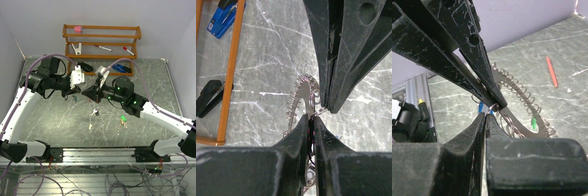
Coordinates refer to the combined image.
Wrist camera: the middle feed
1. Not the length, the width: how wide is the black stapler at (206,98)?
6.0 cm.
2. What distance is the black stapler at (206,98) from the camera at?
46.8 cm.
